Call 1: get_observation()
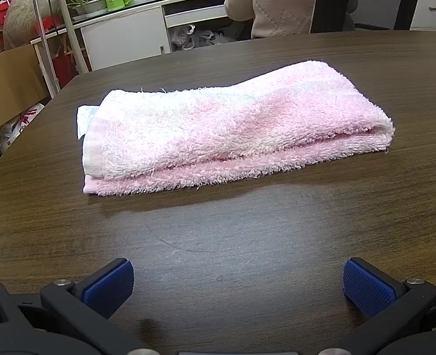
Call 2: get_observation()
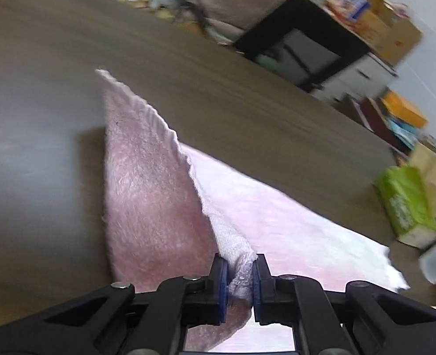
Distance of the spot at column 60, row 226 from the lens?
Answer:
9.0 inches.
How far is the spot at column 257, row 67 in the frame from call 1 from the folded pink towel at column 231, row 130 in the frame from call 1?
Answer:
9.7 inches.
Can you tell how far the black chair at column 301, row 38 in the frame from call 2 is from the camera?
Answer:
36.1 inches.
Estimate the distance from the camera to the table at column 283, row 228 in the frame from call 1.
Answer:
7.4 inches.
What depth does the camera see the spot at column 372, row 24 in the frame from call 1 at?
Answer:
37.2 inches.
